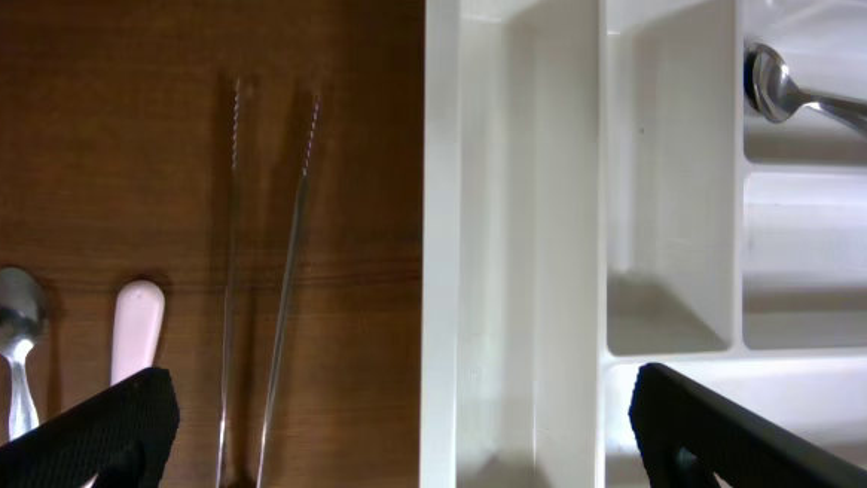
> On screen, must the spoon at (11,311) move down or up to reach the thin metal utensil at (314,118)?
up
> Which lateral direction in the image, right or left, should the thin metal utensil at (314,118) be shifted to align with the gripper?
right
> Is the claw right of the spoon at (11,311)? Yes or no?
yes
